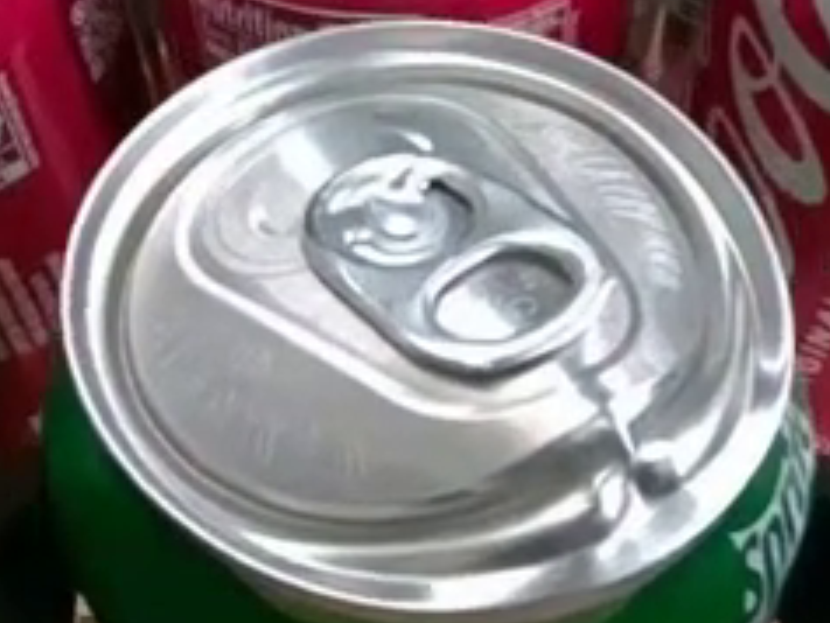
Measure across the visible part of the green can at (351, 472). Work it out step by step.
Actual span ≈ 5.9 cm
Edges: (47, 472), (814, 472)
Span in pixels = 814 − 47 = 767 px
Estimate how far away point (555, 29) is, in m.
0.133
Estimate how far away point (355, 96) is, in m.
0.096
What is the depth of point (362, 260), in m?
0.085
